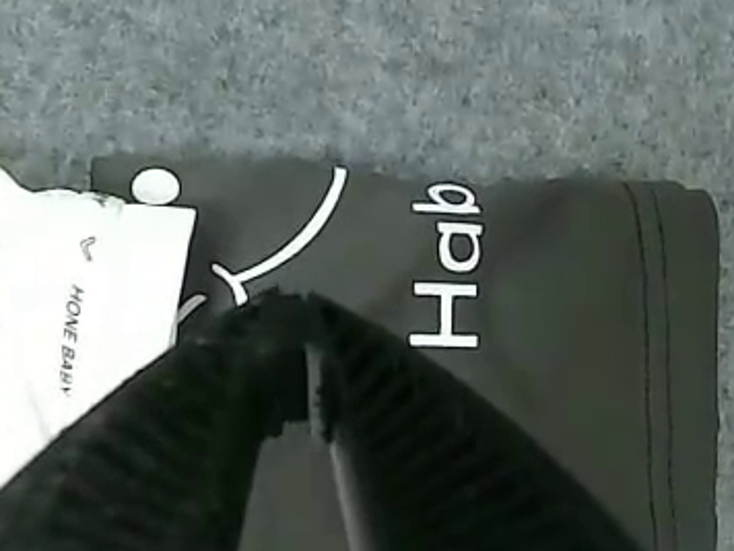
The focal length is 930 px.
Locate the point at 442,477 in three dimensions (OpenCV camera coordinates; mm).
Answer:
(8, 21, 100)

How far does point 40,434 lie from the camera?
0.743 ft

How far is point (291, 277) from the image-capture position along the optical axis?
240 mm

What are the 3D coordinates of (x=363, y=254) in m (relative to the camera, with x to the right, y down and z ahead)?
(-0.001, -0.005, 0.241)

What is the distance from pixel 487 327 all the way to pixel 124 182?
0.10 meters

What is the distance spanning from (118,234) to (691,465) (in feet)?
0.54

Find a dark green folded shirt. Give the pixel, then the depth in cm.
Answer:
(545, 308), 25.4 cm

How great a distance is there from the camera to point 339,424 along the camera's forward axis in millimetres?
115

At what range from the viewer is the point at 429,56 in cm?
26.2

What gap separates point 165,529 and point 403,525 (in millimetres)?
23

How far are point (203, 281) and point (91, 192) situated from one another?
0.124 ft

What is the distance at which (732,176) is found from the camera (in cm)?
28.8

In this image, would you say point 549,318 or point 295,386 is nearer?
point 295,386

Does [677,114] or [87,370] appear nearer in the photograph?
[87,370]

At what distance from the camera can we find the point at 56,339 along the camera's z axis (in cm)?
22.2

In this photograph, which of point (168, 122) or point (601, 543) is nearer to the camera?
point (601, 543)

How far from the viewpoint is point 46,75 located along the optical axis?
0.24 m

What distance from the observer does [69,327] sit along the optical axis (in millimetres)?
221
